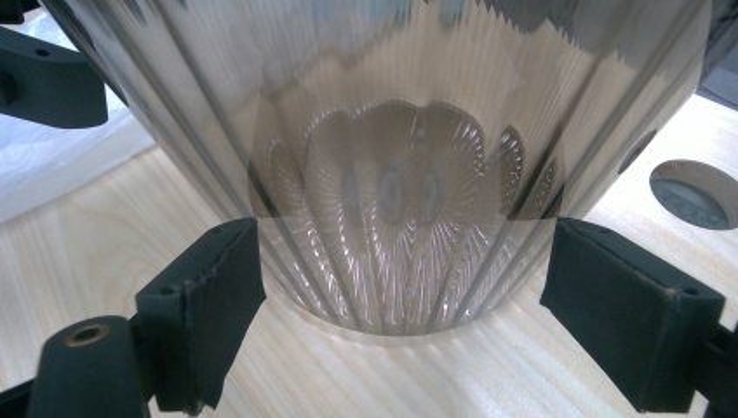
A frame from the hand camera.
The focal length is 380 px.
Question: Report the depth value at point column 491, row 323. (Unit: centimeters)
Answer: 17.5

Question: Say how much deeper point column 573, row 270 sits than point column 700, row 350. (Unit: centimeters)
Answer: 2.2

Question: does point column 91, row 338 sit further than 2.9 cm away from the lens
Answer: Yep

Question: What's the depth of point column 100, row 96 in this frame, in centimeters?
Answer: 10.8

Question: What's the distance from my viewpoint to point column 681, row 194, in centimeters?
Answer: 22.1

